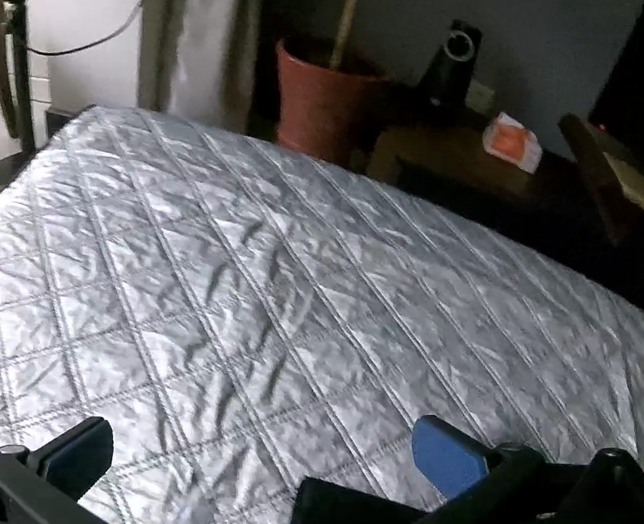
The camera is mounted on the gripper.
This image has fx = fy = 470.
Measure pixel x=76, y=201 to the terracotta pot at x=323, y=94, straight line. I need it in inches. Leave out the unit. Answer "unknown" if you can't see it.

22.8

